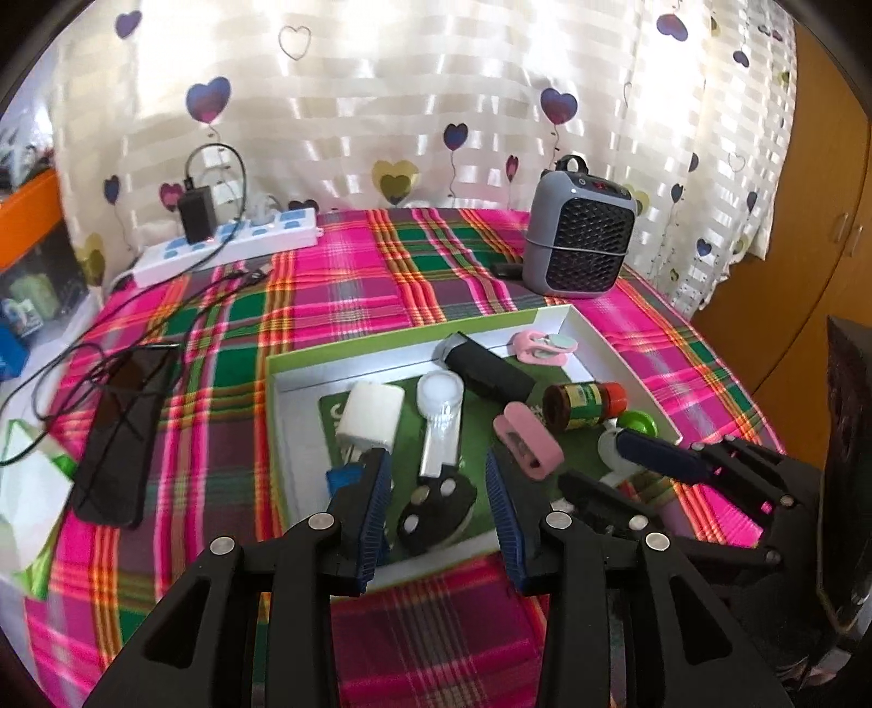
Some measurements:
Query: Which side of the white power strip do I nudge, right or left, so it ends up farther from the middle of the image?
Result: right
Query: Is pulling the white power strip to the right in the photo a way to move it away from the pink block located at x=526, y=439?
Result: no
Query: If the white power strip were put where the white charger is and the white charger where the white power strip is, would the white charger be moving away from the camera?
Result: yes
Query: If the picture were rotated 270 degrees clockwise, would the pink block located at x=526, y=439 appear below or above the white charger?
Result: above
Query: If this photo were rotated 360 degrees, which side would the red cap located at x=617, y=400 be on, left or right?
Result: right
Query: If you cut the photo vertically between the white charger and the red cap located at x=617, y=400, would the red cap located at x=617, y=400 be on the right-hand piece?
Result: yes
